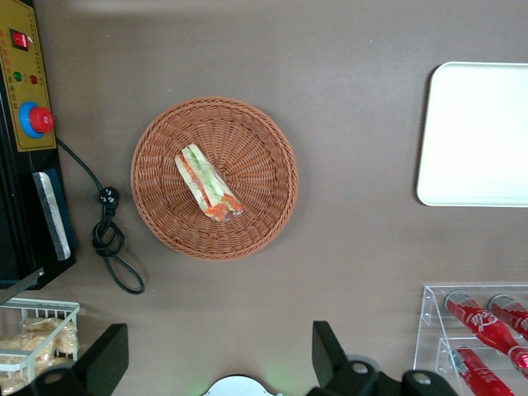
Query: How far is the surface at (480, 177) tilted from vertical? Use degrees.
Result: 90
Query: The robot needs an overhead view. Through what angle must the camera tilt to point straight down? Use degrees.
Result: 11
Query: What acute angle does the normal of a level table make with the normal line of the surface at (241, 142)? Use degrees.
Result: 2
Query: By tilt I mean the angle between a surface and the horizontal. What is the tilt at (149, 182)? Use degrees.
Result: 52
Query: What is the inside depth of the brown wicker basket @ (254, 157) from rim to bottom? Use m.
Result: 0.045
